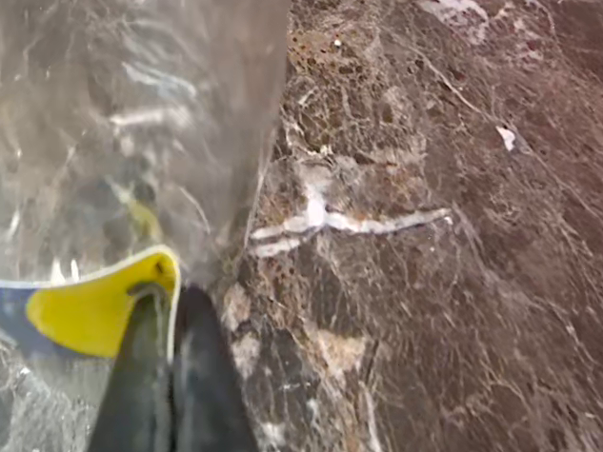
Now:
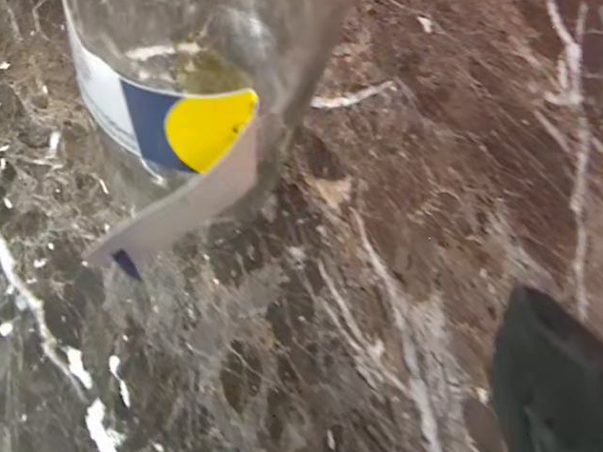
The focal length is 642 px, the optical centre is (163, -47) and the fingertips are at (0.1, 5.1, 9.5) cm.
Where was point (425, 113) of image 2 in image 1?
[489, 263]
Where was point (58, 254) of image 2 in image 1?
out of view
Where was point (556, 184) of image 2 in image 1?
out of view
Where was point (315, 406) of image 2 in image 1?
out of view
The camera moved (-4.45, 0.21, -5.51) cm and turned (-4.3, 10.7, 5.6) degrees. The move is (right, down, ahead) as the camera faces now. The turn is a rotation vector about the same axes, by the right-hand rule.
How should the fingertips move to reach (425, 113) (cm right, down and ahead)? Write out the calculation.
Match in image 1: (489, 263)
Lens distortion: small
Without the rotation = (489, 263) rotated by (4.3, -10.7, -5.6) degrees = (366, 161)
Shift in x = 366 - 425 = -59 px
Pixels from centre = 366 - 163 = 203 px
Depth = (focal length * move right - pixels from centre * move ahead) / shift = (642 * (-4.45) - 203 * (-5.51)) / (-59) = (-2856.9 - (-1118.53)) / (-59) = -1738.37 / (-59) = 29.5 cm
Right of the camera ~ 12.0 cm
Down from the camera ~ 6.9 cm
Offset = (right, down, depth) - fingertips = (12.0, 6.9, 29.5) - (0.1, 5.1, 9.5) = (11.9, 1.8, 20.0) cm
Between the fingers? no
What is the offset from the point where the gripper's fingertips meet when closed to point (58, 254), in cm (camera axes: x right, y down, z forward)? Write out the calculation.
Match in image 1: out of view, so can't triangulate
Estimated depth ~ 24.4 cm
Right of the camera ~ -4.0 cm
Down from the camera ~ 10.7 cm
Offset = (right, down, depth) - fingertips = (-4.0, 10.7, 24.4) - (0.1, 5.1, 9.5) = (-4.1, 5.6, 14.9) cm
Between the fingers? no
